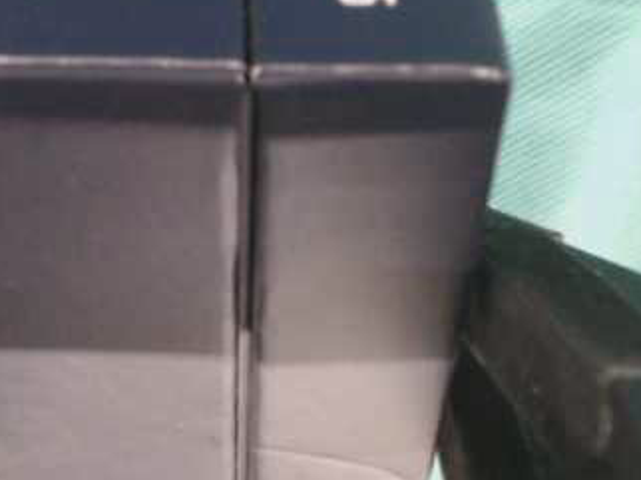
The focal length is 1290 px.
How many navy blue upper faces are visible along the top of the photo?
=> Two navy blue upper faces are visible.
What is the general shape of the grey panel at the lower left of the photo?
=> Flat and rectangular
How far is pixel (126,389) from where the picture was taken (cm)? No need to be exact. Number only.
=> 13
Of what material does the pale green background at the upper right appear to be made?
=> It appears to be made of woven fabric.
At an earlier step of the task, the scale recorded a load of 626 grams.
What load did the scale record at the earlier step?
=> 626 grams
